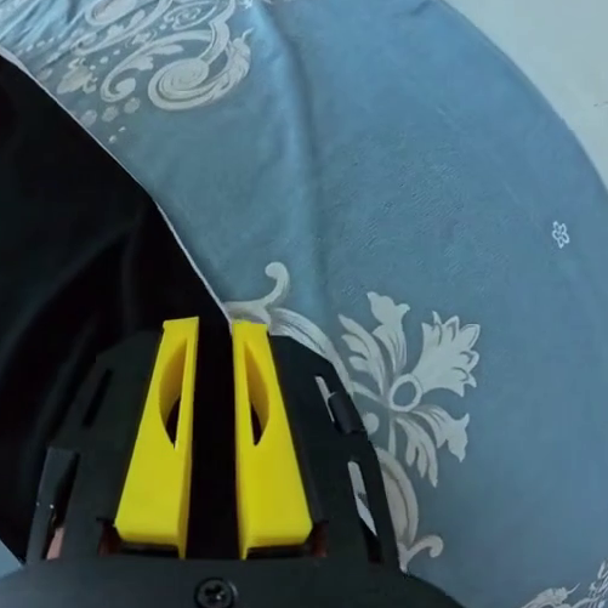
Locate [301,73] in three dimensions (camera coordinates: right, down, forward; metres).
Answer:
(0.007, -0.174, 0.230)

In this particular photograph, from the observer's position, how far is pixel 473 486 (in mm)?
194

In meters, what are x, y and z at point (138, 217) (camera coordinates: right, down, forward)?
(-0.095, -0.053, 0.181)

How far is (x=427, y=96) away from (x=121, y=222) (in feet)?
0.816

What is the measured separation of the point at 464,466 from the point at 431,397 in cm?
5.3

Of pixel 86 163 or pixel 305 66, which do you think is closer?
pixel 86 163

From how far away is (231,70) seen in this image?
223 mm

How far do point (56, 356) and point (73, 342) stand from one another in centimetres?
1.4

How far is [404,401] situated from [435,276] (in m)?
0.079

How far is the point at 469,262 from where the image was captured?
0.719ft

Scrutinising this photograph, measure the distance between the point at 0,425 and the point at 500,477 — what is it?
1.087 ft

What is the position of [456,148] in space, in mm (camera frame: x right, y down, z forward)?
(120, -115, 237)

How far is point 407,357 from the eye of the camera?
0.201 meters

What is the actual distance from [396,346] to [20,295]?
0.236 metres

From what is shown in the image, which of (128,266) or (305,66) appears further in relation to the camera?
(305,66)

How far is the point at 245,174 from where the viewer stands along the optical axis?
20.7cm

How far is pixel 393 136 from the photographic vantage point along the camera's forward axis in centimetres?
22.9

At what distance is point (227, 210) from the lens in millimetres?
201

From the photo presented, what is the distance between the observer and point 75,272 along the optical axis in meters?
0.166

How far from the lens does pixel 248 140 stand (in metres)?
0.212
